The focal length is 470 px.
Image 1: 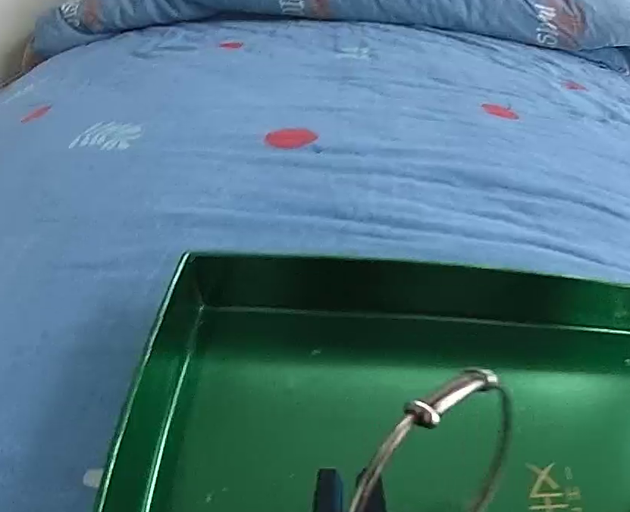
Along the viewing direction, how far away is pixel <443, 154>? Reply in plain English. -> Looking through the camera, pixel <443, 154> is about 36.4 cm away.
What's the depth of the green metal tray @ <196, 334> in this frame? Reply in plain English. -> The distance from the camera to the green metal tray @ <196, 334> is 20.0 cm.
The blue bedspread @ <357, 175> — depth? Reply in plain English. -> The blue bedspread @ <357, 175> has a depth from the camera of 32.5 cm.
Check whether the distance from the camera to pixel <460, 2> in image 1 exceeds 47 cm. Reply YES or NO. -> YES
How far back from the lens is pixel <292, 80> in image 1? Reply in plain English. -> In camera coordinates, pixel <292, 80> in image 1 has a depth of 51.9 cm.
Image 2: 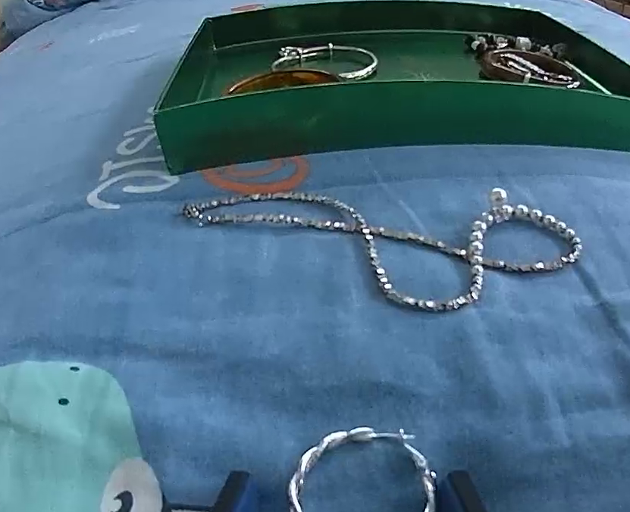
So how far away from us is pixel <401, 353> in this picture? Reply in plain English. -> The distance between the lens and pixel <401, 353> is 13.6 cm.
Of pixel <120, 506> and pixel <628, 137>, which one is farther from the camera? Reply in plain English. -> Of pixel <628, 137> and pixel <120, 506>, the more distant from the viewpoint is pixel <628, 137>.
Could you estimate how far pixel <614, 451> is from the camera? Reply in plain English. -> The distance between the lens and pixel <614, 451> is 10.4 cm.
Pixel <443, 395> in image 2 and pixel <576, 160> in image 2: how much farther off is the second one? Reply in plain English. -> From the camera, pixel <576, 160> in image 2 is more distant than pixel <443, 395> in image 2 by 8.4 cm.
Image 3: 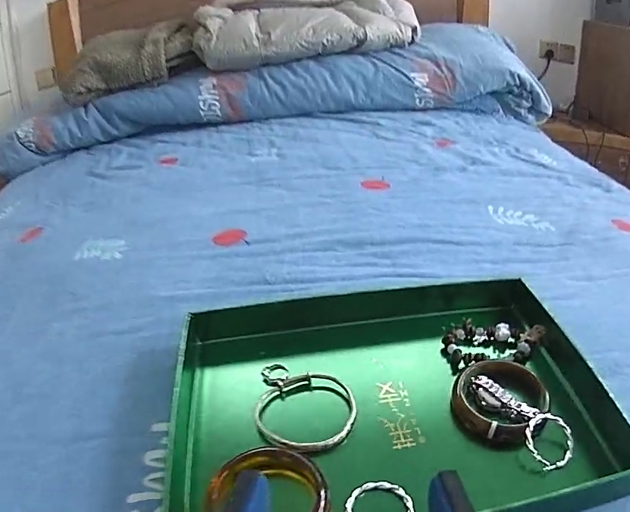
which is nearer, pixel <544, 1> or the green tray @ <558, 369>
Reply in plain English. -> Measured from the camera, the closer of pixel <544, 1> and the green tray @ <558, 369> is the green tray @ <558, 369>.
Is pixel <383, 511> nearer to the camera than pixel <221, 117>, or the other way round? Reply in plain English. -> Of pixel <383, 511> and pixel <221, 117>, the one nearer the lens is pixel <383, 511>.
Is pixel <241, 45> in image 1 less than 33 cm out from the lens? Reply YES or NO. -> NO
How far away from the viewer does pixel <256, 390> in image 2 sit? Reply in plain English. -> From where the picture was taken, pixel <256, 390> in image 2 is about 13.3 cm away.
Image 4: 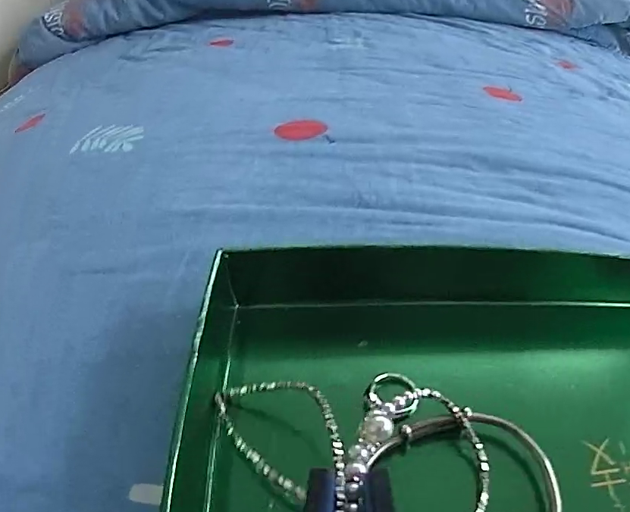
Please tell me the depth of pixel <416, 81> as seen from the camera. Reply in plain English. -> Pixel <416, 81> has a depth from the camera of 48.5 cm.
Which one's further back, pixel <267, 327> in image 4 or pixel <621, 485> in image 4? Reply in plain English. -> Of pixel <267, 327> in image 4 and pixel <621, 485> in image 4, the one sitting further away is pixel <267, 327> in image 4.
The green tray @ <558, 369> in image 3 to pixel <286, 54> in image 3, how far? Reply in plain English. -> The distance of the green tray @ <558, 369> in image 3 from pixel <286, 54> in image 3 is about 102.6 cm.
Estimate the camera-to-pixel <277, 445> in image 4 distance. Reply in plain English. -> Measured from the camera, pixel <277, 445> in image 4 is 15.5 cm away.
